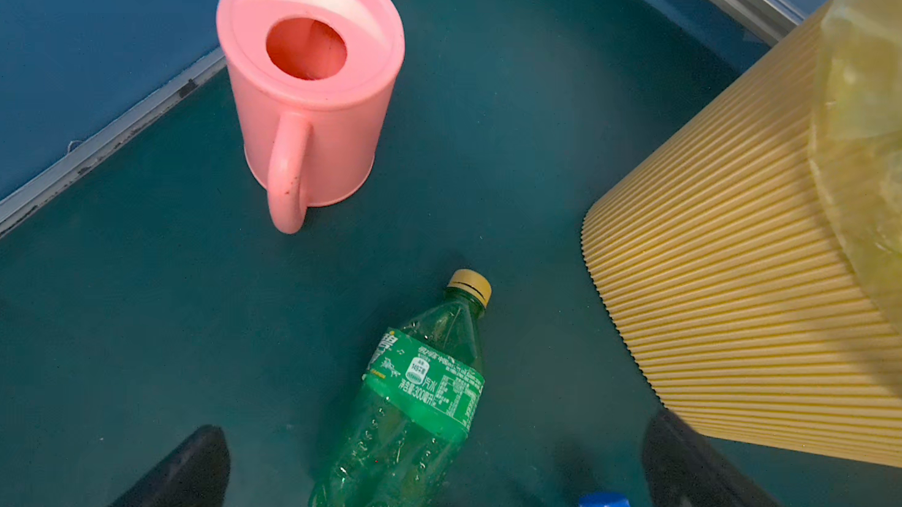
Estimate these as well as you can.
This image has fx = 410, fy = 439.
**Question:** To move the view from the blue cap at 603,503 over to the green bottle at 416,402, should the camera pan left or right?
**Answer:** left

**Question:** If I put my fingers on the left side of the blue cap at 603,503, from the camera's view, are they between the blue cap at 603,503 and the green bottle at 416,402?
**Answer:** yes

